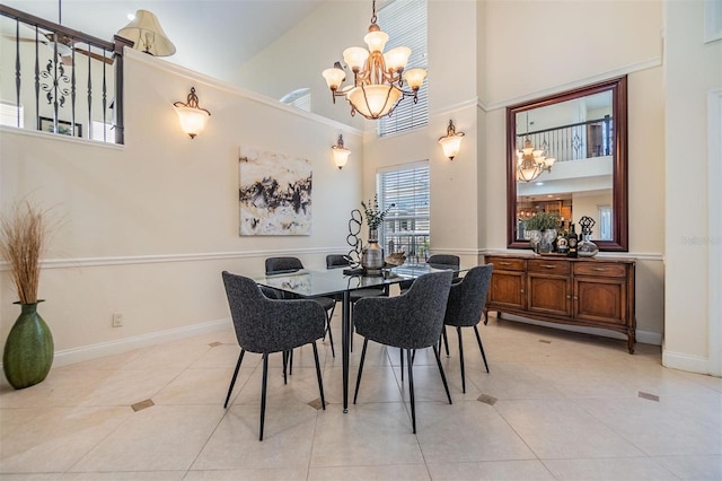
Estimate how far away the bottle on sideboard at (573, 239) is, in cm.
334.3
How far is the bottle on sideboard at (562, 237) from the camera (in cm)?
346.1
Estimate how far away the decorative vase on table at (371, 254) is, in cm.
265.4
